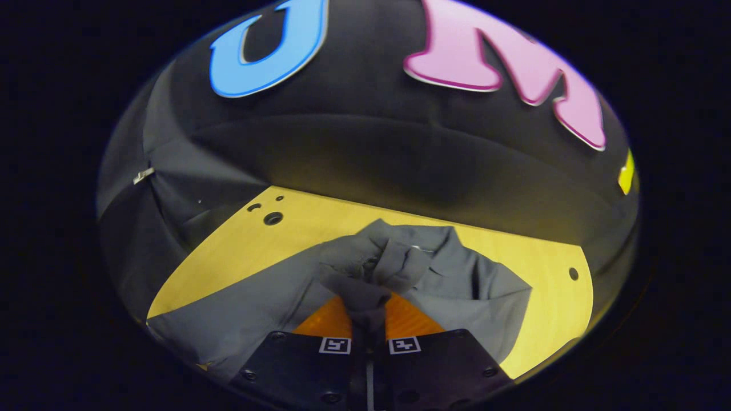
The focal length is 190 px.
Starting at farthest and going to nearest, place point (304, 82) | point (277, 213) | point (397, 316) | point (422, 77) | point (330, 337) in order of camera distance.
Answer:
point (277, 213), point (304, 82), point (422, 77), point (397, 316), point (330, 337)

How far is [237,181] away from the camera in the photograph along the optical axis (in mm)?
468

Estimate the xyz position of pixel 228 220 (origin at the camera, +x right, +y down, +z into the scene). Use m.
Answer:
(-0.374, 0.030, 0.397)

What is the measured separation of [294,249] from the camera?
0.340 m

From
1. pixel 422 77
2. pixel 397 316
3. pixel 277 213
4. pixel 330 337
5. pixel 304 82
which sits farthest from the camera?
pixel 277 213

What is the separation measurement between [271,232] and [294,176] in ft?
0.540

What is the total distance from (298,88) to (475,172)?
13.07 inches

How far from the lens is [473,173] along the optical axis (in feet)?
0.885

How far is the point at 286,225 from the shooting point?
393 mm

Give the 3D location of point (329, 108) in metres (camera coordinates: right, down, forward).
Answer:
(-0.056, -0.181, 0.239)

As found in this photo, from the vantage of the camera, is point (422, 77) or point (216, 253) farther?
point (216, 253)

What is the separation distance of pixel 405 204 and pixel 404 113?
0.225 metres

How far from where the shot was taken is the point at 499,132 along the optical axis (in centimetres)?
19.1

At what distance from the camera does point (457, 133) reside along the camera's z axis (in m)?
0.221

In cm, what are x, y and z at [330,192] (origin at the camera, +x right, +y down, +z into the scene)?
(-8.4, -5.2, 43.7)

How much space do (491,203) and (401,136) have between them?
0.238 meters

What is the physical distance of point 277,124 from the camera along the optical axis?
287mm

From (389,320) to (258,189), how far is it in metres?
0.564

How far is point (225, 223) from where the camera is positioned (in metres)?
0.386

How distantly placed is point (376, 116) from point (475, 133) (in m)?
0.150

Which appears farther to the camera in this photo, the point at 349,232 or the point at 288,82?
the point at 349,232

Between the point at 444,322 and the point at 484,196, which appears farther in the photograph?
the point at 484,196

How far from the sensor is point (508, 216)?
0.319 m
